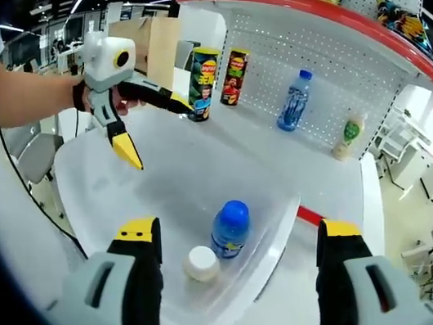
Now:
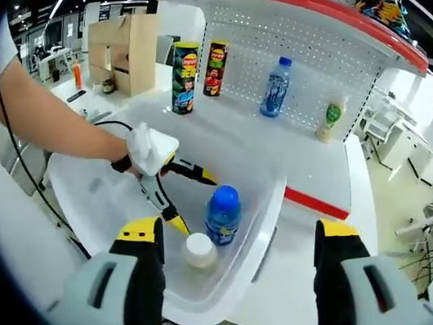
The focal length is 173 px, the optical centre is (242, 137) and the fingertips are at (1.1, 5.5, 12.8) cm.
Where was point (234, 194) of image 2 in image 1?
[244, 210]
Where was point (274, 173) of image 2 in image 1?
[287, 190]
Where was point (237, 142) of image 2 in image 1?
[252, 156]
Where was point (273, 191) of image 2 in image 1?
[285, 208]
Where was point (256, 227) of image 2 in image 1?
[265, 243]
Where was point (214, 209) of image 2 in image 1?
[222, 223]
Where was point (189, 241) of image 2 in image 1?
[193, 254]
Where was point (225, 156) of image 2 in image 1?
[238, 169]
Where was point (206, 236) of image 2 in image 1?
[210, 249]
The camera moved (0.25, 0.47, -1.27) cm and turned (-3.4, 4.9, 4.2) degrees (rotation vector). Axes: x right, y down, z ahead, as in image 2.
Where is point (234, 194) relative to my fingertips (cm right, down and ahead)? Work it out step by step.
Same point in image 1: (244, 210)
Lens distortion: small
Without the rotation = (244, 210) rotated by (3.4, -4.9, -4.2) degrees = (234, 198)
Parallax in y = 198 - 194 = 4 px, too small to triangulate
Estimated depth: about 26.3 cm
Right of the camera: about -1.3 cm
Down from the camera: about 9.0 cm
Offset = (right, down, depth) - fingertips = (-1.3, 9.0, 26.3) - (1.1, 5.5, 12.8) = (-2.4, 3.5, 13.5) cm
If I closed now, would that point be between the fingertips? no
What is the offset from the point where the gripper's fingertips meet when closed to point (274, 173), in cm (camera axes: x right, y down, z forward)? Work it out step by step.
Same point in image 1: (287, 190)
Lens distortion: small
Without the rotation = (287, 190) rotated by (3.4, -4.9, -4.2) degrees = (274, 175)
Parallax in y = 175 - 173 = 2 px, too small to triangulate
Estimated depth: about 30.1 cm
Right of the camera: about 5.6 cm
Down from the camera: about 6.5 cm
Offset = (right, down, depth) - fingertips = (5.6, 6.5, 30.1) - (1.1, 5.5, 12.8) = (4.5, 1.0, 17.3) cm
If I closed now, would that point be between the fingertips? no
